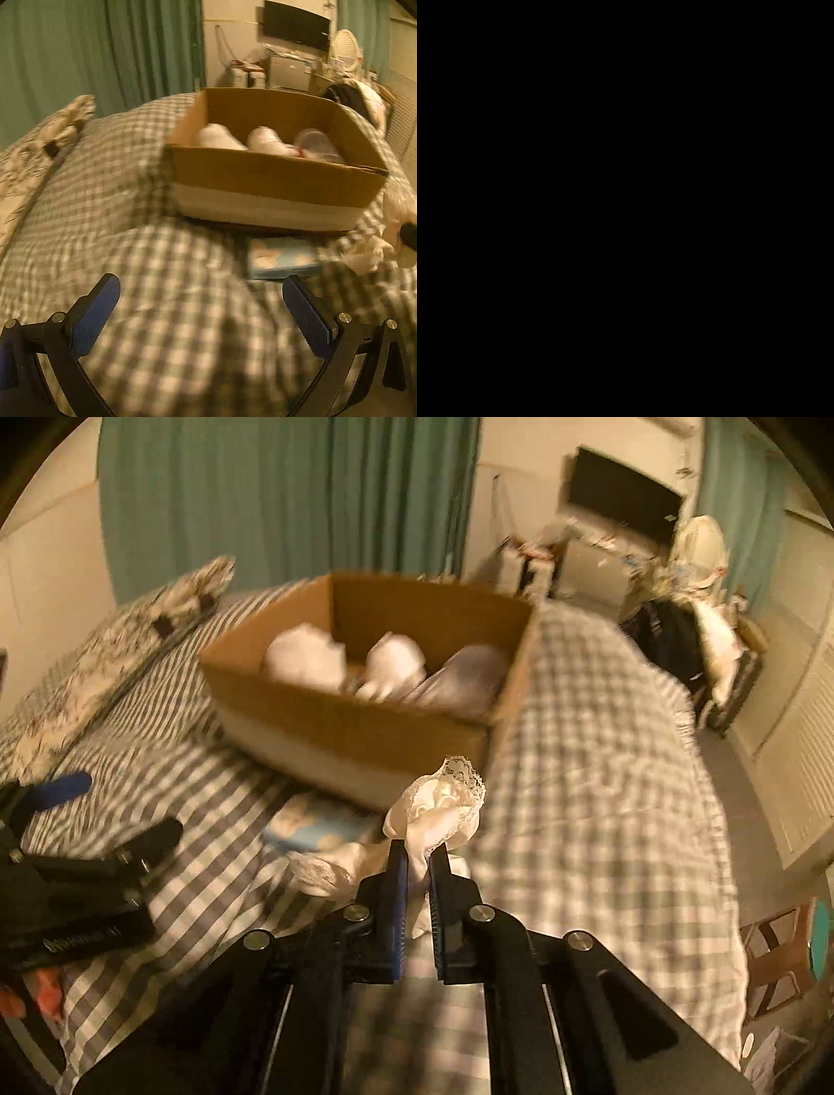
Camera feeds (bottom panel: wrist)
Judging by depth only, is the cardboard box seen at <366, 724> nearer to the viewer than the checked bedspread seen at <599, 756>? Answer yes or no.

Yes.

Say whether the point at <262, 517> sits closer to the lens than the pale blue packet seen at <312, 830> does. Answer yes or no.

No.

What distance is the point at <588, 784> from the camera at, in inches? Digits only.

8

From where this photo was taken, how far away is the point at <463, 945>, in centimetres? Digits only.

7

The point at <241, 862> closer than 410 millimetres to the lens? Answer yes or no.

Yes.

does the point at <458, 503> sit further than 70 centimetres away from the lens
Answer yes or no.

Yes.

